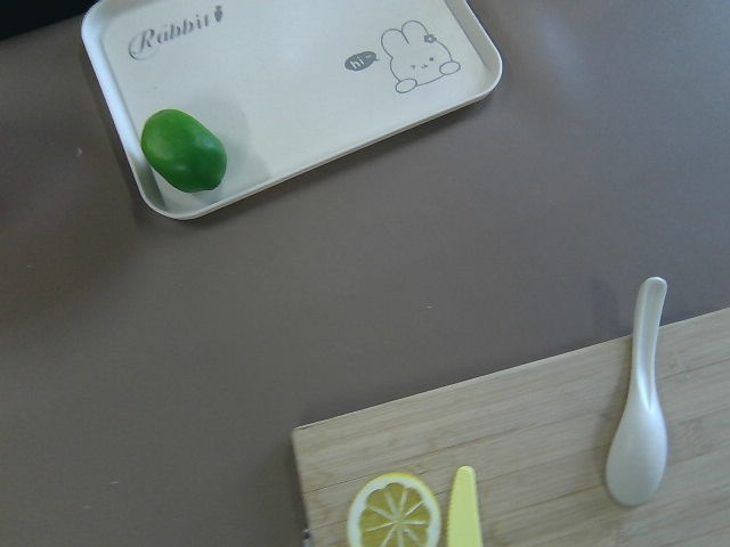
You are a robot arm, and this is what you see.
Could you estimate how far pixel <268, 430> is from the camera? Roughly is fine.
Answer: 36 cm.
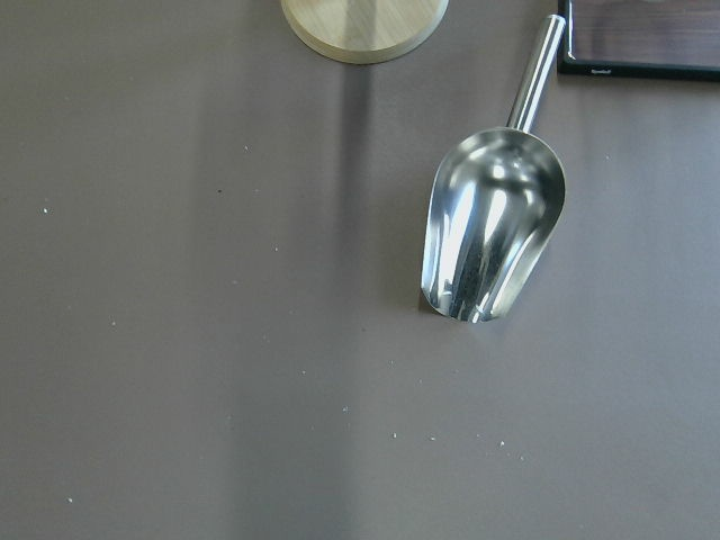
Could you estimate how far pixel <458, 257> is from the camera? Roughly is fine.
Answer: 41 cm.
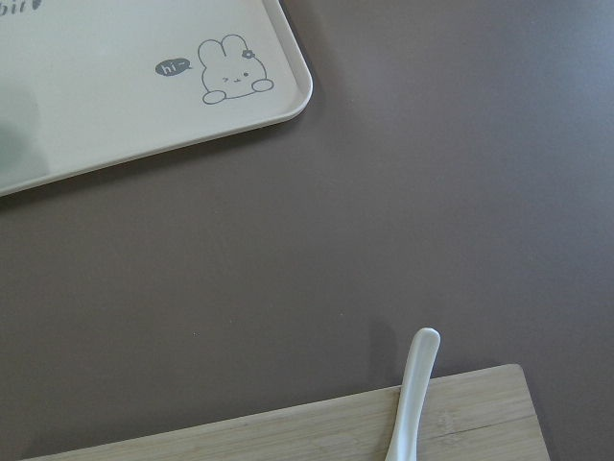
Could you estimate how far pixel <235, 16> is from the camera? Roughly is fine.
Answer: 38 cm.
